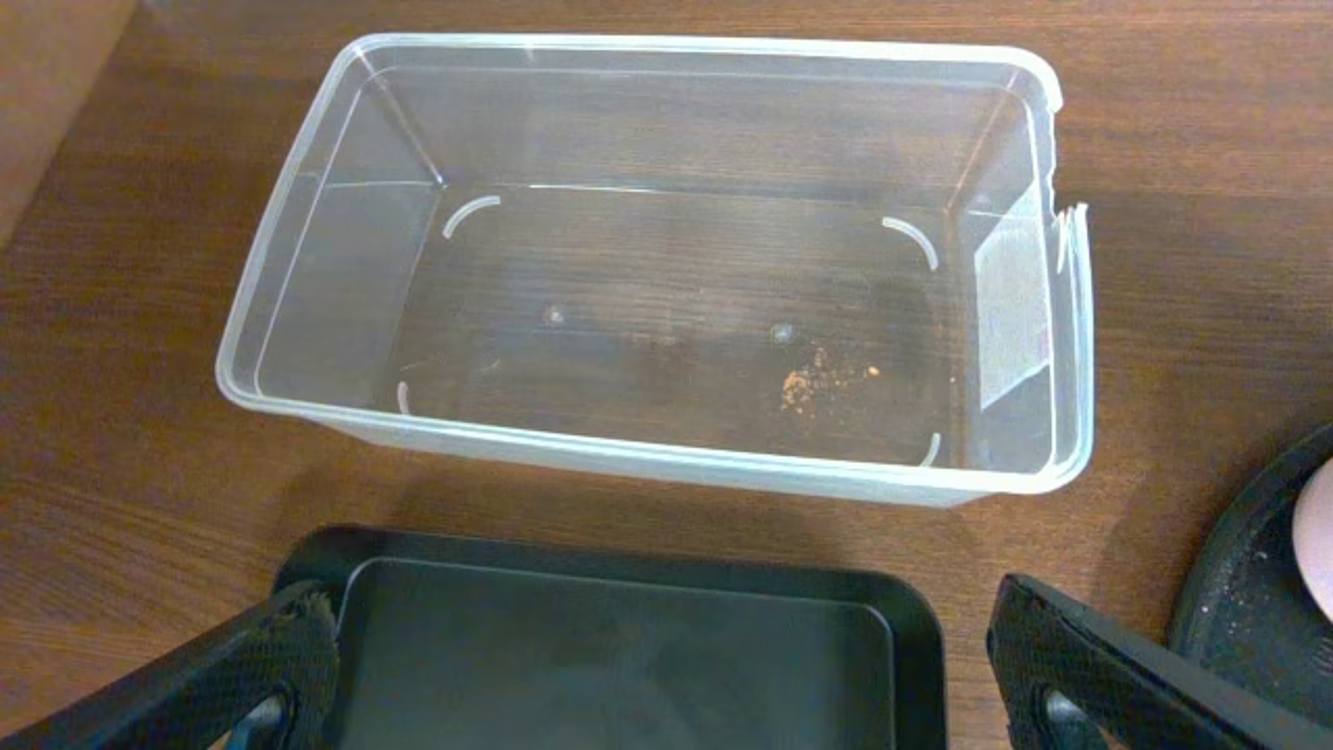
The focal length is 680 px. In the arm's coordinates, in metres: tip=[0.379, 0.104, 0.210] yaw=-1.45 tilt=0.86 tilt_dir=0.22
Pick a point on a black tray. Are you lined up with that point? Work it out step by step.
Black tray: at (521, 646)
Going straight down, the gripper lands at: (720, 648)
Offset right in the image ≈ -0.089 m
Offset up in the image ≈ 0.000 m
Image right, in the arm's axes = (cos(yaw), sin(yaw)) = (cos(-1.45), sin(-1.45)) = (0.121, -0.993)
Image up, in the arm's axes = (-sin(yaw), cos(yaw)) = (0.993, 0.121)
Move = offset right * image right + offset up * image up = -0.089 * (0.121, -0.993) + 0.000 * (0.993, 0.121) = (-0.011, 0.088) m
New position = tip + move = (0.379, 0.104) + (-0.011, 0.088) = (0.368, 0.192) m
Distance to move = sqrt((-0.011)^2 + 0.088^2) = 0.089 m
Lined up (within 0.02 m)? 0.089 >= 0.02, so no
